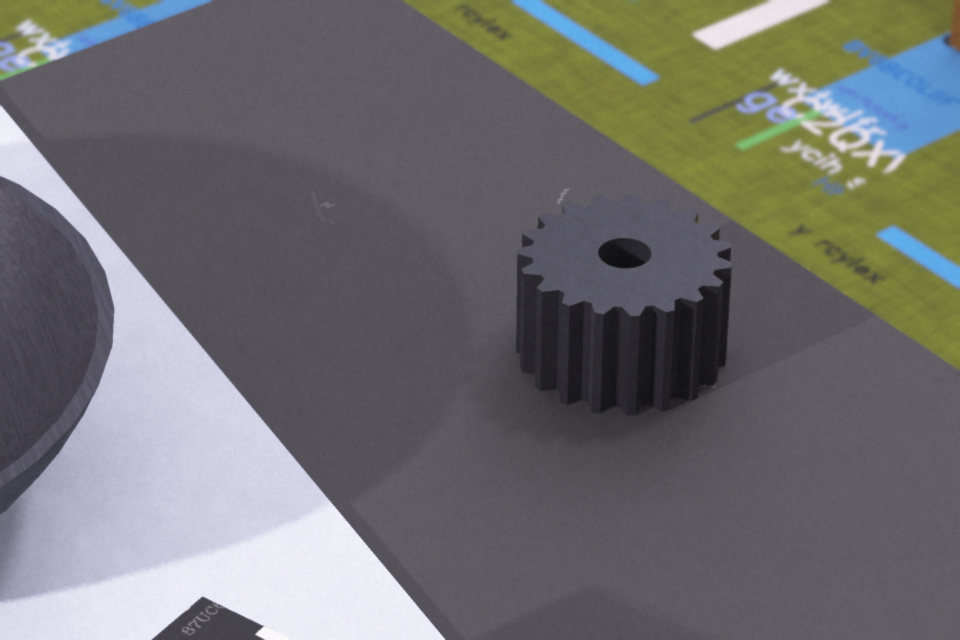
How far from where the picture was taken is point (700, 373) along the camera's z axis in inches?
25.25

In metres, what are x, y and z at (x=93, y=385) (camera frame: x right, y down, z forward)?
(-0.068, 0.012, 0.581)

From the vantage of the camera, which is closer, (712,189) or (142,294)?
(142,294)

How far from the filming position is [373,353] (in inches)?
25.63

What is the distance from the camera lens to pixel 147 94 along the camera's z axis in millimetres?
729

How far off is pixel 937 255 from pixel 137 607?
154.9cm

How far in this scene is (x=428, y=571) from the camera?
23.50 inches

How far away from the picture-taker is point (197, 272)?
0.67 metres

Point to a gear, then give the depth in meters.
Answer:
[623, 303], 0.624 meters

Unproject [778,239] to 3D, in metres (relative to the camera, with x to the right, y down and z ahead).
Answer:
(0.192, -0.052, 2.105)

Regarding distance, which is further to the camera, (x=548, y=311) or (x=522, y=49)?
(x=522, y=49)

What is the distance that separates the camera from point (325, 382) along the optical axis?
2.110 ft

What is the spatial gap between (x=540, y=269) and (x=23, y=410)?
0.337 ft

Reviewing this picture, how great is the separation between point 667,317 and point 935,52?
1705mm

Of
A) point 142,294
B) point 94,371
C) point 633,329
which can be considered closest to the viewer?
point 94,371

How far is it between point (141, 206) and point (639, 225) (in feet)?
0.37

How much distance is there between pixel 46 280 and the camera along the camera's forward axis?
24.50 inches

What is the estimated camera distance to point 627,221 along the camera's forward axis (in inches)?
25.47
